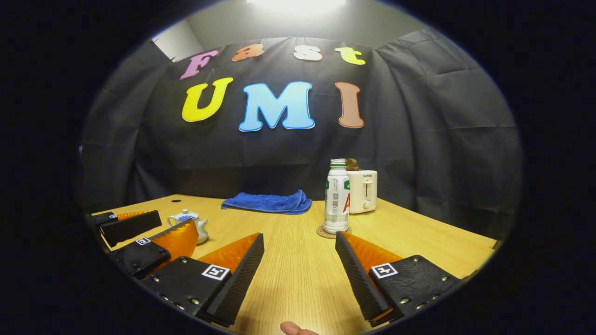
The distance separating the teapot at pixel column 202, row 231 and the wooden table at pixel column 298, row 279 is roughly 23.1 centimetres.
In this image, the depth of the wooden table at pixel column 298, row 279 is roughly 17.0 centimetres.
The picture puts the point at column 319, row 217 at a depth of 47.2 centimetres.
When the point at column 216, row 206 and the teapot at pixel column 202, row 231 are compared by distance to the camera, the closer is the teapot at pixel column 202, row 231.
